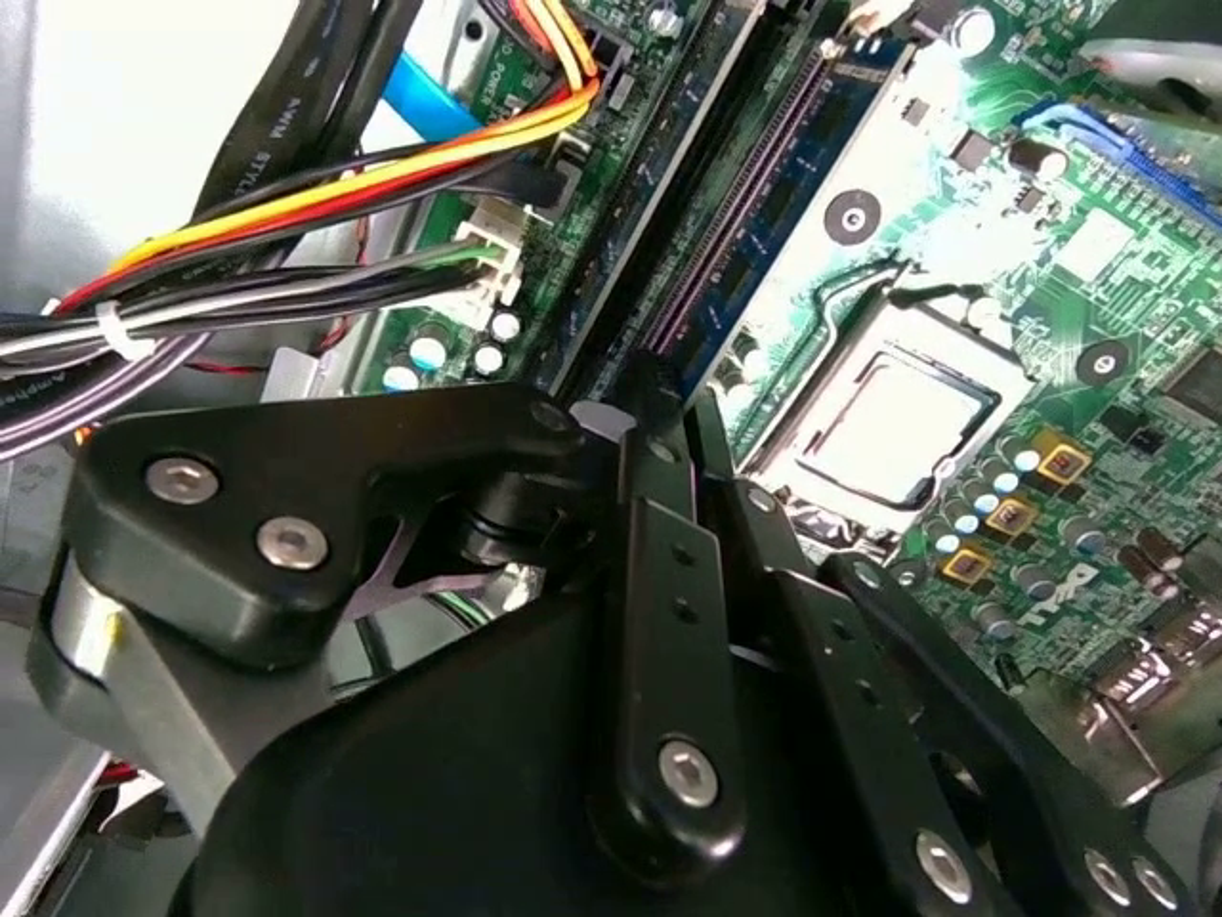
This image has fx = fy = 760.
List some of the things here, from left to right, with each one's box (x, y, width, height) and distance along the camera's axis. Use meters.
- yellow red cable bundle: [90, 0, 510, 287], 0.109 m
- white cable tie: [95, 300, 62, 63], 0.108 m
- black sleeved cable: [197, 0, 172, 210], 0.099 m
- black sleeved cable: [300, 0, 122, 166], 0.102 m
- green computer motherboard: [361, 0, 861, 716], 0.204 m
- blue cable: [382, 53, 99, 88], 0.110 m
- blue RAM module: [651, 40, 260, 354], 0.148 m
- blue RAM module: [1014, 101, 208, 130], 0.136 m

